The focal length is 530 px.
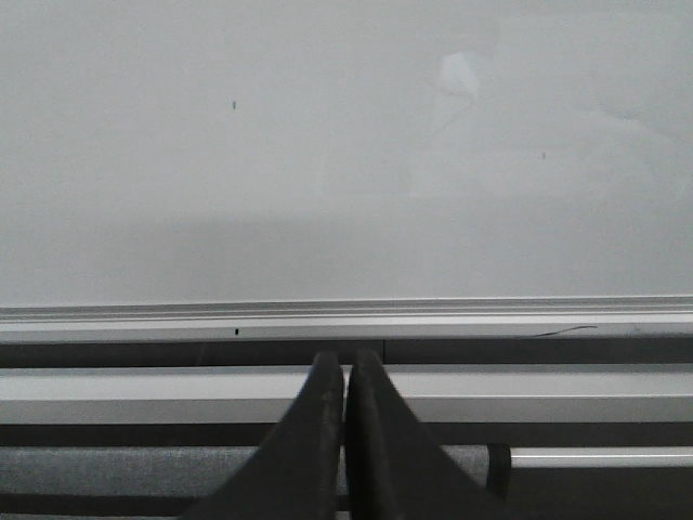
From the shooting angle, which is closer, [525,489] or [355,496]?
[355,496]

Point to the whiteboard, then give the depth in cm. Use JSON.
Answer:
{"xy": [347, 164], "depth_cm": 26.9}

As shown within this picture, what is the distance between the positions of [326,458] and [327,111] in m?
0.20

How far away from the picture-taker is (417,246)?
286mm

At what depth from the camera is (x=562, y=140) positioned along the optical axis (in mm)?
262

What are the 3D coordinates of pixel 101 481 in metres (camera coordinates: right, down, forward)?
(-0.138, 0.136, 0.303)

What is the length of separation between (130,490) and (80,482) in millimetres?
28

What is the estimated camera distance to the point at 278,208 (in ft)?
0.91

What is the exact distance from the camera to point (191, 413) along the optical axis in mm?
269

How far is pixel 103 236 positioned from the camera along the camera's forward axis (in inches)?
11.01

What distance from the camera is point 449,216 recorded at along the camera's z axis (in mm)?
280

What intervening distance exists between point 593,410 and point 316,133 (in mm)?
189

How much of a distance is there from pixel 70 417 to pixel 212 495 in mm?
248

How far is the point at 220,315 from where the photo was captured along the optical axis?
0.844 ft

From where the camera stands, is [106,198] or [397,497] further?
[106,198]

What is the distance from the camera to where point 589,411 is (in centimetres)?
25.9

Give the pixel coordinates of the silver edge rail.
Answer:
[433, 322]

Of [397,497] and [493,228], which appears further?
[493,228]

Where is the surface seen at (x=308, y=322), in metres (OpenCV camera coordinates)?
(-0.019, 0.041, 0.262)
